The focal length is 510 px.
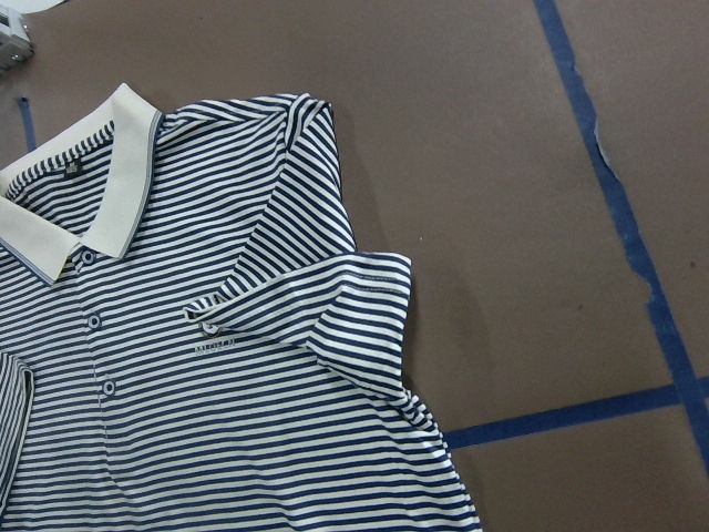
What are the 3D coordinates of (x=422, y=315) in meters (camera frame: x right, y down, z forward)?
(0.039, 0.030, 0.297)

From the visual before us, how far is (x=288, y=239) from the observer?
32.4cm

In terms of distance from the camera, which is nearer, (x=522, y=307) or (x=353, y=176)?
(x=522, y=307)

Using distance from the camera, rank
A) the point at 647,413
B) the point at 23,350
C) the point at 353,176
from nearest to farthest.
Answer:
the point at 647,413 → the point at 353,176 → the point at 23,350

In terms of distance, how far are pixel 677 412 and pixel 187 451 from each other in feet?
0.953

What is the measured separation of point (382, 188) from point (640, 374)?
0.171 meters

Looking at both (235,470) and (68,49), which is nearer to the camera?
(235,470)

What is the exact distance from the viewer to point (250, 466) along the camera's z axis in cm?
32.6

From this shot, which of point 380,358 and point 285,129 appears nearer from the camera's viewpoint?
point 380,358

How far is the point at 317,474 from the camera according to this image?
31.0 cm

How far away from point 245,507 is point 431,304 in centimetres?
17.6

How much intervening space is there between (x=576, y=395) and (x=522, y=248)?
81mm

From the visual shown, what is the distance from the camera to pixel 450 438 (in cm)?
28.5

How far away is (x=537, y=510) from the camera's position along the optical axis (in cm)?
26.6

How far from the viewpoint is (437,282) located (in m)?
0.295

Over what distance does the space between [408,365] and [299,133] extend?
0.518 ft

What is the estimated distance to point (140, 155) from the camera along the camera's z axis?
0.368m

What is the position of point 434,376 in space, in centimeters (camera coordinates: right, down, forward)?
(4.5, 6.4, 29.1)

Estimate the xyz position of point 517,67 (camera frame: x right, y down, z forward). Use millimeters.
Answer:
(91, -111, 288)

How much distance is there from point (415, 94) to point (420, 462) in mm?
213

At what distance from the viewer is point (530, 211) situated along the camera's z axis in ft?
0.917

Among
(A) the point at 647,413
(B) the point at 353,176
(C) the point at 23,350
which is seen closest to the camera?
(A) the point at 647,413

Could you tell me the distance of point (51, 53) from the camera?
0.429 metres
